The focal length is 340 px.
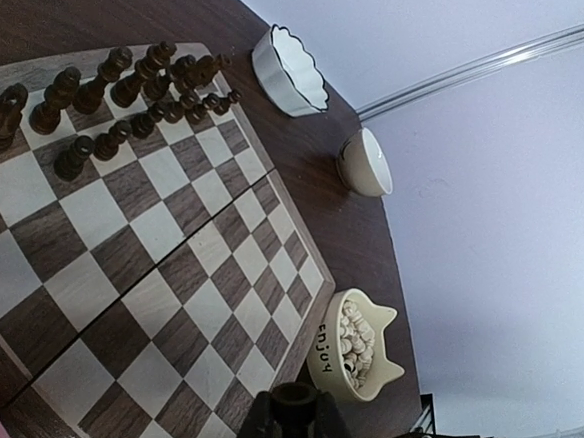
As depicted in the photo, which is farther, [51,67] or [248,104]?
[248,104]

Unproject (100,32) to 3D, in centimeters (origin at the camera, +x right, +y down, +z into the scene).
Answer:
(-15.3, -15.1, 21.3)

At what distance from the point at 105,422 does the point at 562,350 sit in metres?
0.754

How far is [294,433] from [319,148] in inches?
18.23

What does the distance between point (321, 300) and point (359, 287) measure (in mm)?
165

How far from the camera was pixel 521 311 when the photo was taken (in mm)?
563

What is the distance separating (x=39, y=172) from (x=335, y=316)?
0.895 feet

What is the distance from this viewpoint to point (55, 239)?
13.3 centimetres

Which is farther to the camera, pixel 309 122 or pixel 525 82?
pixel 525 82

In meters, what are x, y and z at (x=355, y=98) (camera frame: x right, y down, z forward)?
(0.157, -0.299, 0.789)

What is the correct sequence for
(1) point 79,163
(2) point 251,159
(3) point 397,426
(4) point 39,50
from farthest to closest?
(3) point 397,426
(2) point 251,159
(4) point 39,50
(1) point 79,163

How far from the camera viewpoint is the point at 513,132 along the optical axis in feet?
2.107

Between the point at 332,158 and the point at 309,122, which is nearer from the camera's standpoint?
the point at 309,122

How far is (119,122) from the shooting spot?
155 mm

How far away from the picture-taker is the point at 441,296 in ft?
2.190

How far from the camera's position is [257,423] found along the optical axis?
2.81 inches

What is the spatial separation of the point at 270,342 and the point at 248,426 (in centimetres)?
17.5

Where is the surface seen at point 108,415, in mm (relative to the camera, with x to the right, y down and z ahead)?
(-87, 91, 123)

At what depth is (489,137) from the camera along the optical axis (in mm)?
673

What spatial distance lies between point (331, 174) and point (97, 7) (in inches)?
15.49

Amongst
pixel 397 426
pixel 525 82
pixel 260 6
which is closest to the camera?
pixel 397 426

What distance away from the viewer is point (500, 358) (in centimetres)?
56.4

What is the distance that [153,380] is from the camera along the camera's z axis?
15.2 centimetres
